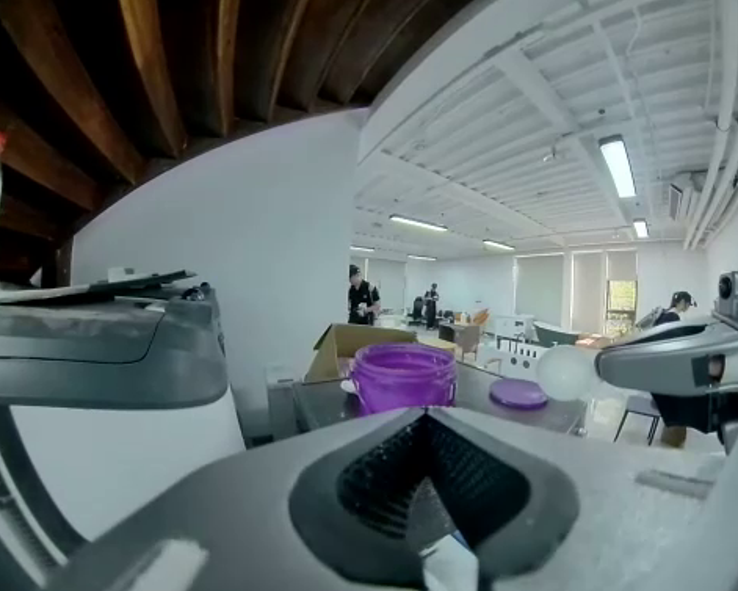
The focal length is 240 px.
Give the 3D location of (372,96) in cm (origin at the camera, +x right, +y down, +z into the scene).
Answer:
(-4.1, -146.3, 145.4)

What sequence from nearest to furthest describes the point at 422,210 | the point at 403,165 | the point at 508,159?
the point at 508,159, the point at 403,165, the point at 422,210

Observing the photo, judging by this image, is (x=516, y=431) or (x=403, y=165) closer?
(x=516, y=431)

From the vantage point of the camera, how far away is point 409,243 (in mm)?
4968

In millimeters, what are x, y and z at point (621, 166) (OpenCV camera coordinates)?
(1904, -1031, 1053)

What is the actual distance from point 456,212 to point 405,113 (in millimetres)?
2639

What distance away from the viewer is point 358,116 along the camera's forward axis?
155.2cm

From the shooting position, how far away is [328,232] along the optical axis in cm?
161.5

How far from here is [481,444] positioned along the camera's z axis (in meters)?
0.07

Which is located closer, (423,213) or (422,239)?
(423,213)

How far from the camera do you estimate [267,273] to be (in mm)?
1438

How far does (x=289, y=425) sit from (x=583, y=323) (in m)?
5.57

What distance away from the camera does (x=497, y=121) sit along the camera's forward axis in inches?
58.75

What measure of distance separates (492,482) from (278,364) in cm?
135.2

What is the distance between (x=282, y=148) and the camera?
1349mm

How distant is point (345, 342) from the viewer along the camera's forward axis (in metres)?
1.17

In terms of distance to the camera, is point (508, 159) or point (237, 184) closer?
point (237, 184)

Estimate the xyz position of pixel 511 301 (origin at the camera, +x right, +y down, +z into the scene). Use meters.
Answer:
(3.067, 0.151, 4.530)

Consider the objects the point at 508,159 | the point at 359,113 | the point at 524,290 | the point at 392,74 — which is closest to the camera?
the point at 392,74

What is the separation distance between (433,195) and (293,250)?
96.61 inches

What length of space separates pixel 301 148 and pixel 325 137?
7.77 inches

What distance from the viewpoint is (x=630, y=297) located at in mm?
2945

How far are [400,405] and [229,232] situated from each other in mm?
1393
